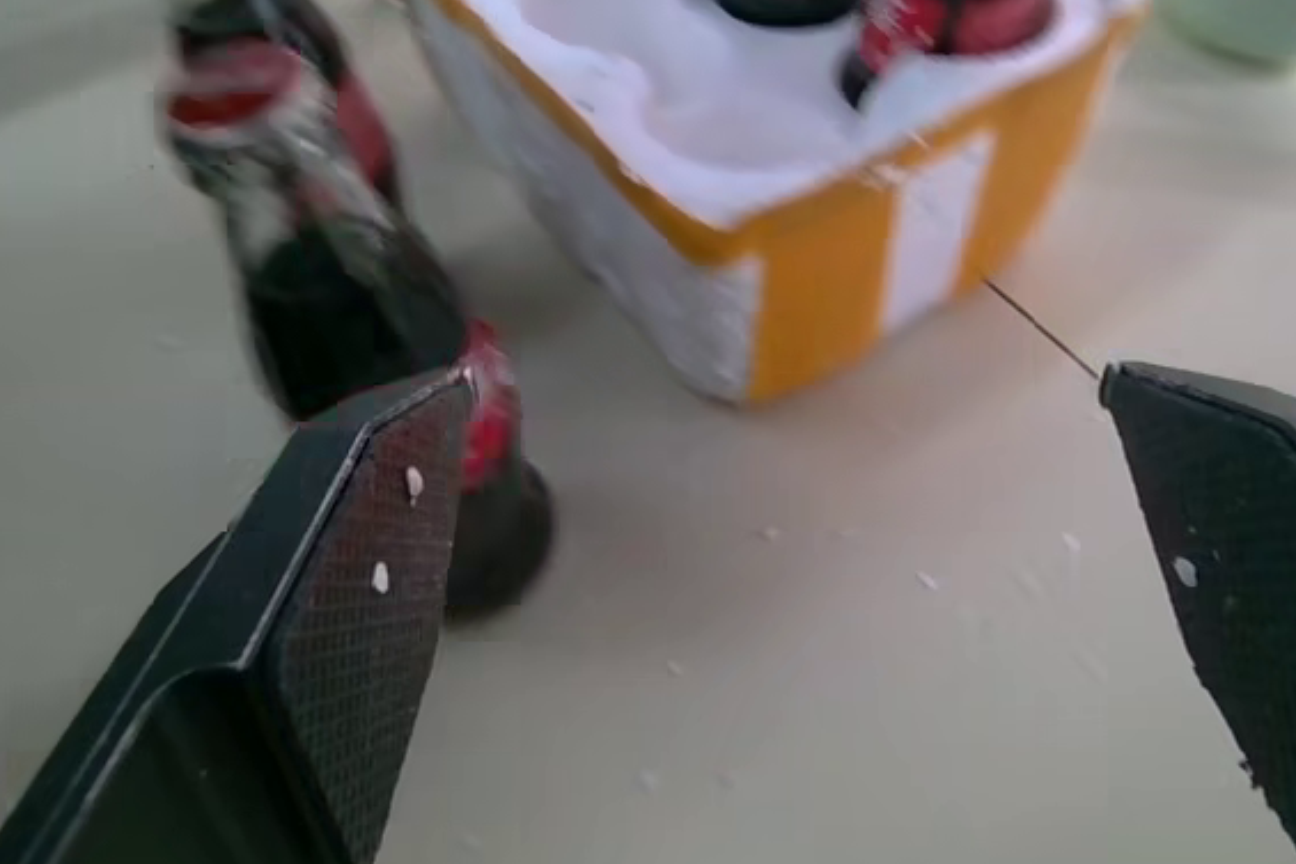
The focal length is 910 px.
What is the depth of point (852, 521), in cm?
29.2
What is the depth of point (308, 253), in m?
0.17
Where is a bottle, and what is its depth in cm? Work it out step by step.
Pixel: (354, 308)
Edge pixels: (268, 389), (446, 270)
Size in pixels = √((446 - 268)² + (389 - 270)²) = 214 px
Real size ≈ 4.5 cm
Depth = focal length · real size / size in pixels = 910 · 4.5 / 214 = 19.1 cm
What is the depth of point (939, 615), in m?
0.27
